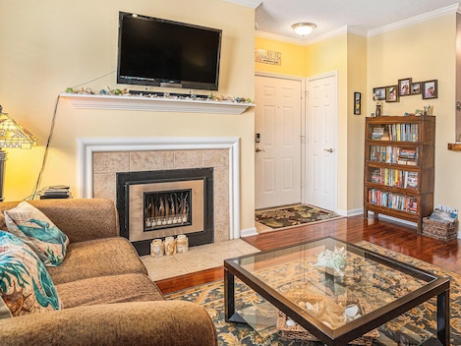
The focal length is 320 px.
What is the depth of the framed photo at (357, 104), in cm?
459.8
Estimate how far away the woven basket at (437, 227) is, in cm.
352.5
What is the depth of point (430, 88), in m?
3.92
